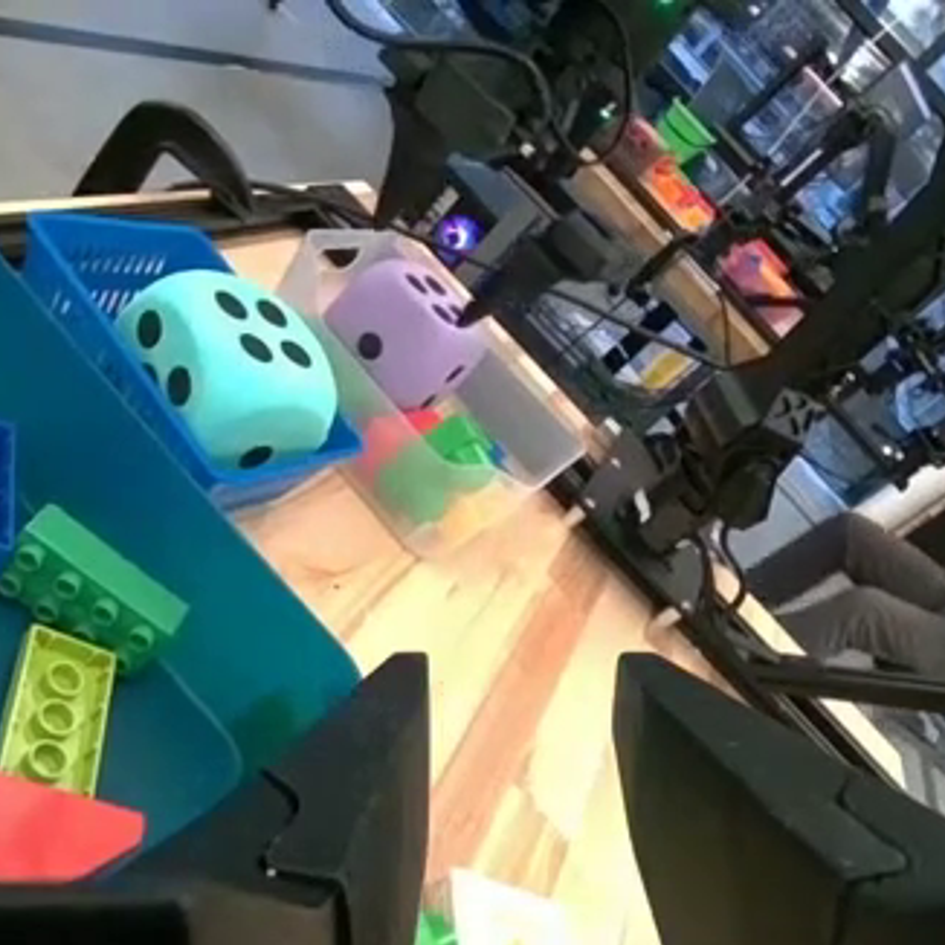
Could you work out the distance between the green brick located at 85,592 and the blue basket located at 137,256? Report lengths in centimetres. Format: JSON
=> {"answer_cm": 20.4}
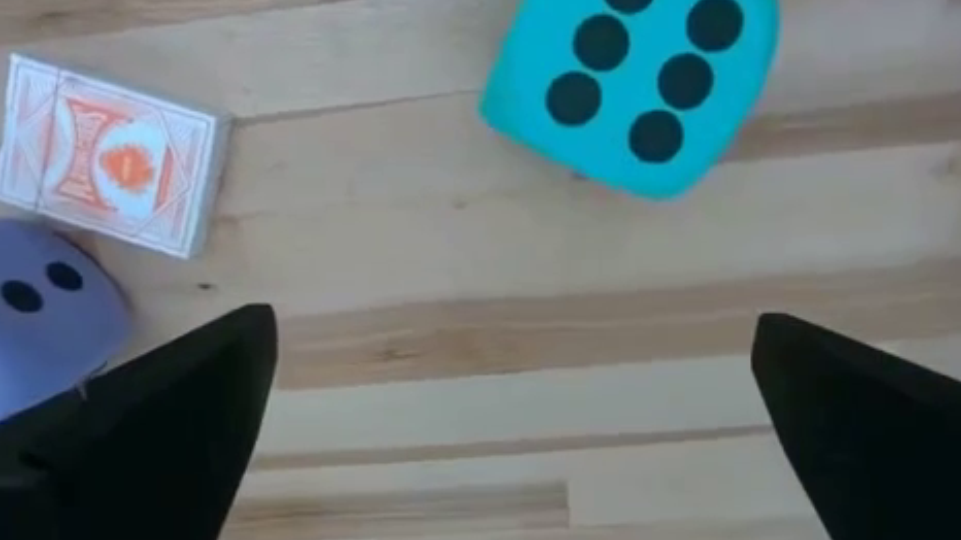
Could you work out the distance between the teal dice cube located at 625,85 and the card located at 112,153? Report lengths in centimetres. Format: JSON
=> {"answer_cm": 21.5}
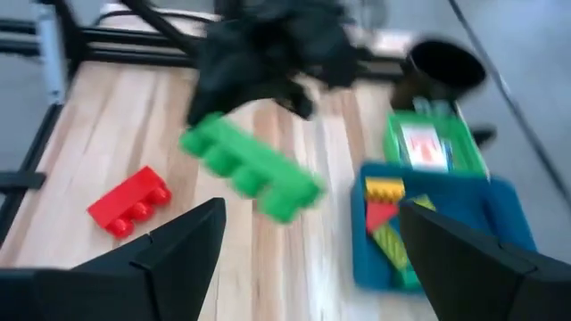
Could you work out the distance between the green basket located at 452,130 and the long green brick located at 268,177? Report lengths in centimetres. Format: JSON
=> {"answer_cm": 47.5}
